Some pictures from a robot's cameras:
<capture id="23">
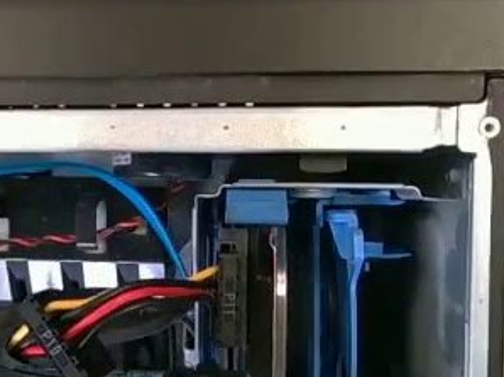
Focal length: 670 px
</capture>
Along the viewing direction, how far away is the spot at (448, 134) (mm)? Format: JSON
{"result_mm": 166}

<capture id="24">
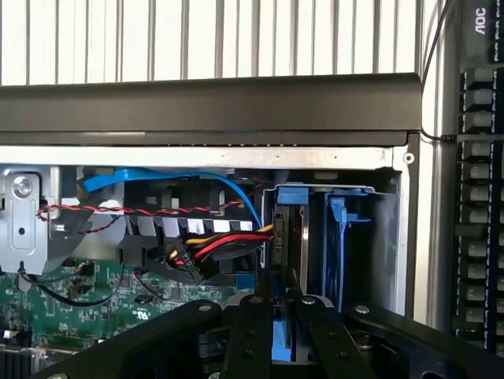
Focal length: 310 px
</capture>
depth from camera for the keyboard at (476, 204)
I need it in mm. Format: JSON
{"result_mm": 269}

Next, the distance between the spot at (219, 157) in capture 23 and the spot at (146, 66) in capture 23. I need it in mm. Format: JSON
{"result_mm": 35}

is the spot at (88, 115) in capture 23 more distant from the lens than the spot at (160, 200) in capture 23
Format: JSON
{"result": false}

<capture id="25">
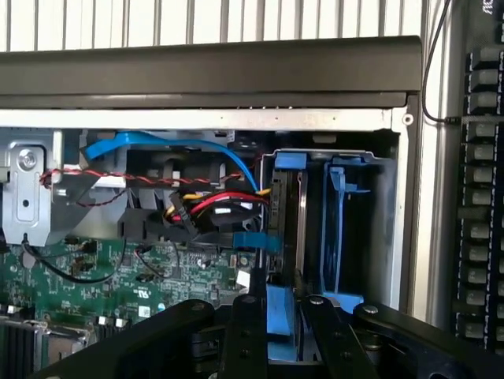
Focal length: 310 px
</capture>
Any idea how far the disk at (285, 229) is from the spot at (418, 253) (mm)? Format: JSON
{"result_mm": 195}

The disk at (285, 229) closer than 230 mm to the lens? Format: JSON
{"result": true}

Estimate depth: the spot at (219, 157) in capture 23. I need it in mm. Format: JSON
{"result_mm": 185}

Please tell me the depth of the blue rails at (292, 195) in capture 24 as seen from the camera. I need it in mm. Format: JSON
{"result_mm": 166}

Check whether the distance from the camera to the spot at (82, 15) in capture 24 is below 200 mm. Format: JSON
{"result": false}

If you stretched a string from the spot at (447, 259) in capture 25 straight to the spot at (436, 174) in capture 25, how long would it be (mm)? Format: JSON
{"result_mm": 82}

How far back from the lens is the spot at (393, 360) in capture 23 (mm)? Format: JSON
{"result_mm": 231}

